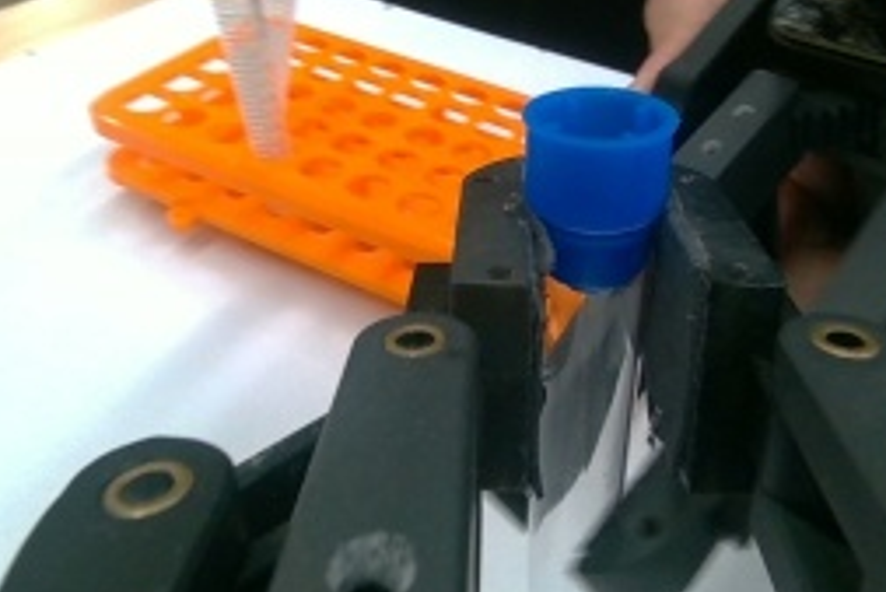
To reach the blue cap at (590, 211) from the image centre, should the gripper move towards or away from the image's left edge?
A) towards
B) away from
B
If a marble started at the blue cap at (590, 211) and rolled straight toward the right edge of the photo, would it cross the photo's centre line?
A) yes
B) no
B
